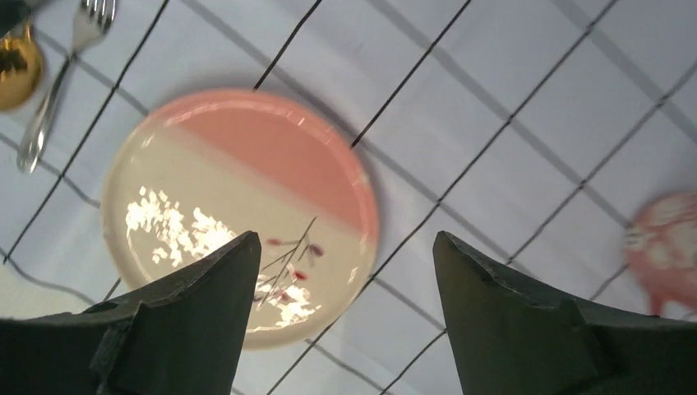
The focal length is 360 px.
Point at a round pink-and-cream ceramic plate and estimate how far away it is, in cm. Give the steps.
Position in the image: (233, 164)
Opposite edges: (121, 147), (367, 276)
Apparent span = √((367 − 121)² + (276 − 147)²) = 278 px
Actual span ≈ 21.5 cm
Depth = focal length × actual span ÷ apparent span = 360 × 21.5 ÷ 278 = 27.8 cm
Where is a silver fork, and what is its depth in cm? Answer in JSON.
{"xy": [93, 20], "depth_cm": 24.5}
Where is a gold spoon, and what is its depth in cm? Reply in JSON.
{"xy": [20, 53], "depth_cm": 24.5}
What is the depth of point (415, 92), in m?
0.262
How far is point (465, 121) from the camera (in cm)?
26.8
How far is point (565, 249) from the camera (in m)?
0.295
